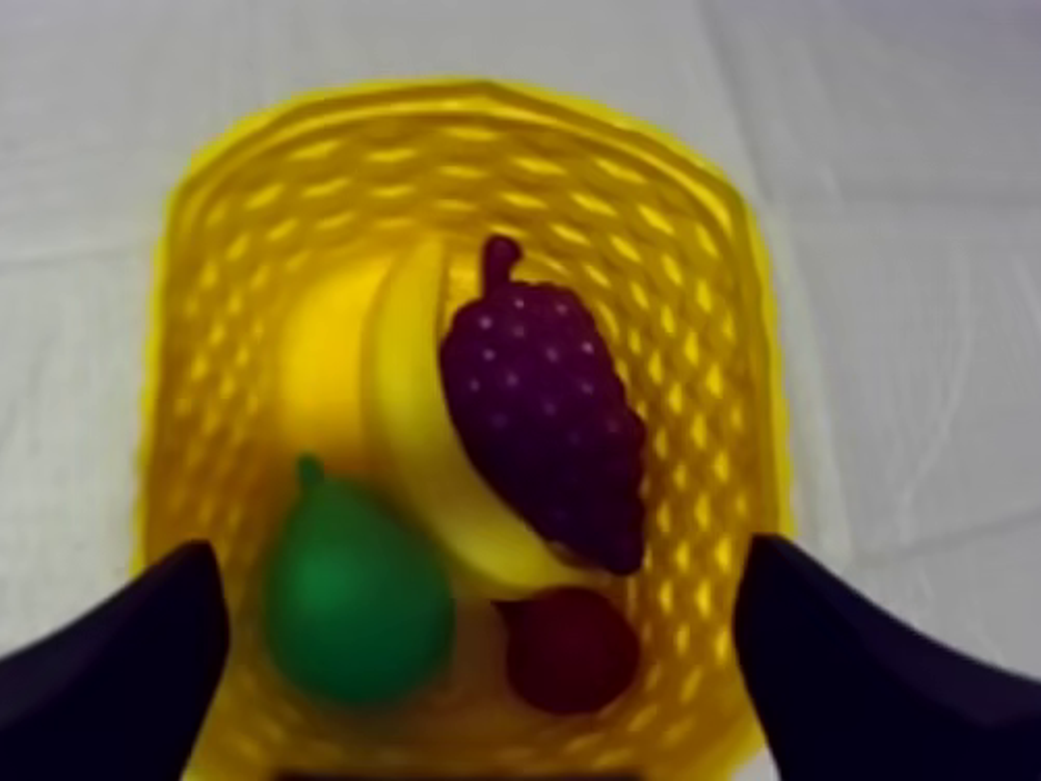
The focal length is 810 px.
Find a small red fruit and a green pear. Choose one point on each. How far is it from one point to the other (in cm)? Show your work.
Small red fruit: pixel (572, 651), depth ≈ 25.8 cm
Green pear: pixel (356, 605), depth ≈ 23.4 cm
Difference in the image plane ≈ 7.0 cm
Depth difference = 25.8 - 23.4 = 2.4 cm
Total distance = √(difference in the image plane² + depth difference²) = √(7.0² + 2.4²) = 7.4 cm
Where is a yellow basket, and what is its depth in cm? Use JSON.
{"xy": [458, 117], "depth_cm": 24.6}
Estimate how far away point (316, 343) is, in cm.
30.8
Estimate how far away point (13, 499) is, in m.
0.277
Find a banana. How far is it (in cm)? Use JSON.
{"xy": [408, 416], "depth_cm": 27.7}
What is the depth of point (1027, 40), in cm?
44.4
